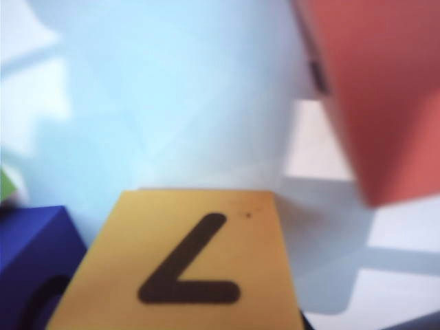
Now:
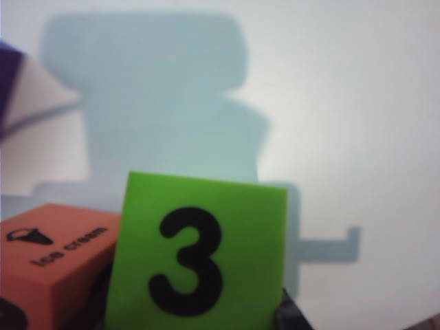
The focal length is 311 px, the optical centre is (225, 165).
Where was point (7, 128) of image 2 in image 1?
out of view
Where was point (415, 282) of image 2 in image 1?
out of view
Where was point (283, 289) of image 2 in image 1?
on the gripper
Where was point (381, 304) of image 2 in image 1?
out of view
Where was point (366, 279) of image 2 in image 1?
out of view
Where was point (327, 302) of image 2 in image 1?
out of view
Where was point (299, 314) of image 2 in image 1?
on the gripper
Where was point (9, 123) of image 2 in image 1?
out of view
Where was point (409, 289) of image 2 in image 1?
out of view
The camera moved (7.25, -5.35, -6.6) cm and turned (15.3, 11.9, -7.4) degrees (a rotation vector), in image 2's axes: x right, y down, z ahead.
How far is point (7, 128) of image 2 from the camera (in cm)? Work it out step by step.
Same point in image 1: out of view, so can't triangulate
Depth: about 13.7 cm
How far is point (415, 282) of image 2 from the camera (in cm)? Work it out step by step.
Same point in image 1: out of view, so can't triangulate
Depth: about 15.7 cm
